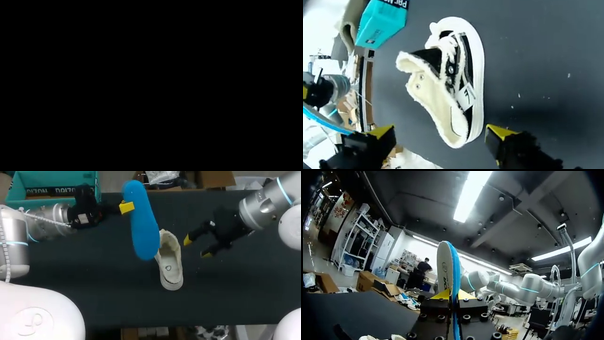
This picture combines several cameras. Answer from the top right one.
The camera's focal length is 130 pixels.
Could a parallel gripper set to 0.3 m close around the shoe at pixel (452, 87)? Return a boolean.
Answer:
true
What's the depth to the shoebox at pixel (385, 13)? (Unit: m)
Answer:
0.411 m
